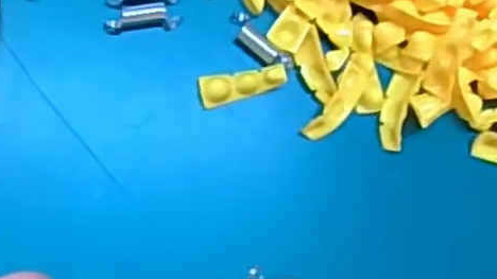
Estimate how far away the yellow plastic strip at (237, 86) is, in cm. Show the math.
Endpoints: (198, 92), (288, 78)
Real span ≈ 3.2 cm
Span in the image = √((288 - 198)² + (92 - 78)²) = 91 px
Focal length ≈ 770 px
Depth = focal length · real span / span in the image = 770 · 3.2 / 91 = 27.1 cm
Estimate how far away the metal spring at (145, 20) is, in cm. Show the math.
Endpoints: (103, 25), (178, 19)
Real span ≈ 2.6 cm
Span in the image = √((178 - 103)² + (25 - 19)²) = 75 px
Depth = focal length · real span / span in the image = 770 · 2.6 / 75 = 26.7 cm
